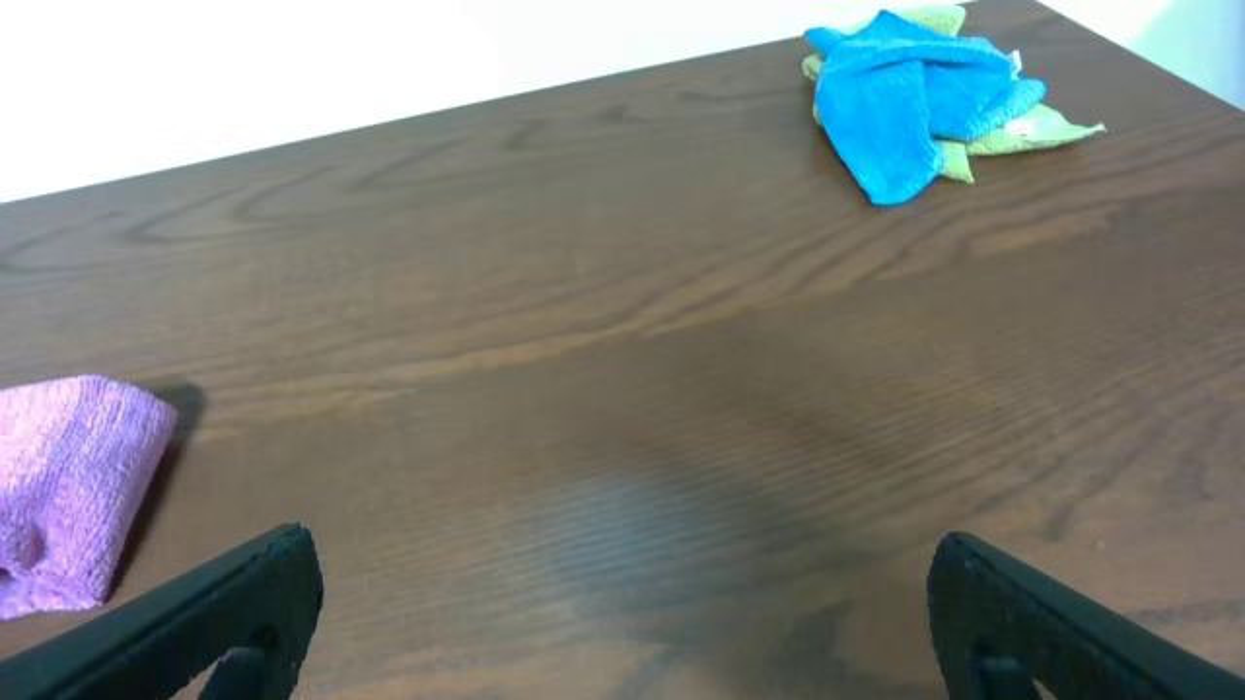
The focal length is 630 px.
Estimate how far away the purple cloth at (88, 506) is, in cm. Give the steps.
Actual span ≈ 12.2 cm
Edge pixels: (88, 376), (88, 607)
Span in pixels = 607 − 376 = 231 px
Distance = focal length × actual span / span in pixels = 630 × 12.2 / 231 = 33.3 cm
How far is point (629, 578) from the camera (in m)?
0.295
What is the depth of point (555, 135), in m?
0.562
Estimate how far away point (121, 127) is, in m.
0.574
